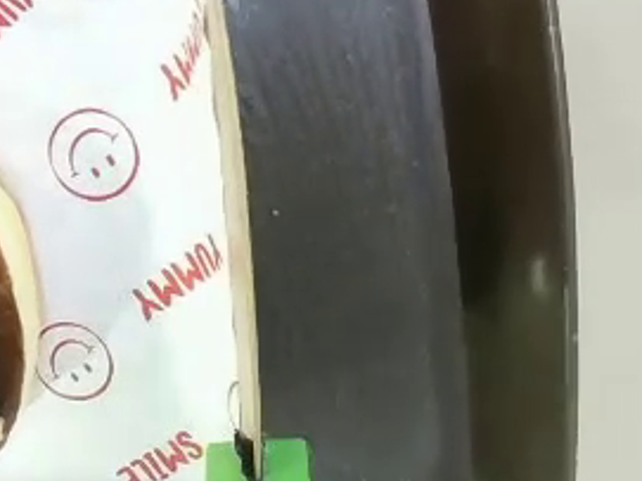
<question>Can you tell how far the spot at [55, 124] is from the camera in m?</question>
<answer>about 0.15 meters</answer>
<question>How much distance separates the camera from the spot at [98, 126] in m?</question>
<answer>about 0.15 meters</answer>
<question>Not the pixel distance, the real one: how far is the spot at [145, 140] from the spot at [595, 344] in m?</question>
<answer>about 0.40 meters</answer>
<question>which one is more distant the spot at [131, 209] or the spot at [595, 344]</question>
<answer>the spot at [595, 344]</answer>
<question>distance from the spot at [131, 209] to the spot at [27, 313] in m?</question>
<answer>about 0.03 meters</answer>
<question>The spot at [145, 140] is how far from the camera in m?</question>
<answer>about 0.15 meters</answer>
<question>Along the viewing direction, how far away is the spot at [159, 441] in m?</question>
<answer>about 0.16 meters</answer>
